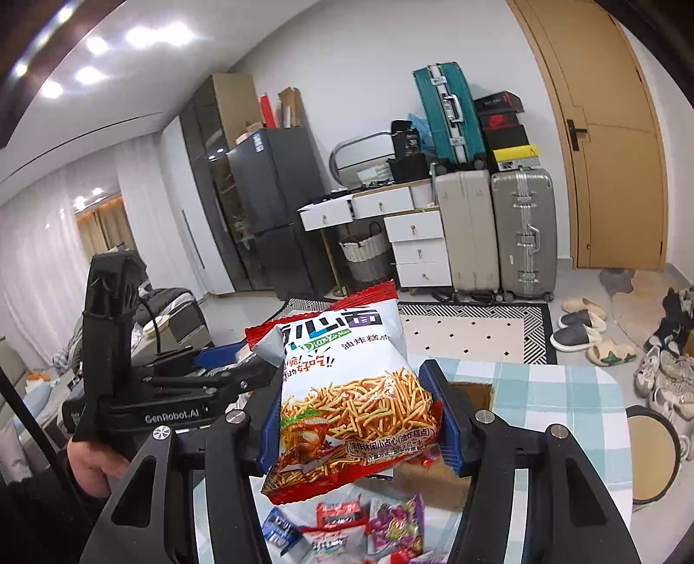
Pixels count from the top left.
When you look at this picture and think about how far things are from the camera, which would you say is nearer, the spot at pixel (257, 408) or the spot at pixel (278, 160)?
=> The spot at pixel (257, 408)
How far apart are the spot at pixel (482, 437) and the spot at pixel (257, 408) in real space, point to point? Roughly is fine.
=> About 72mm
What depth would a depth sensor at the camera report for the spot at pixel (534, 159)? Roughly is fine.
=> About 1258mm
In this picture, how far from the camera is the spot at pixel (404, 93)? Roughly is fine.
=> About 1769mm
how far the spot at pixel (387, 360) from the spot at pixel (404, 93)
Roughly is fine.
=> About 2494mm
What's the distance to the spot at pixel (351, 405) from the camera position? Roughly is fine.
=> About 86mm
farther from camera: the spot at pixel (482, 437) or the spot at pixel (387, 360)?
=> The spot at pixel (387, 360)
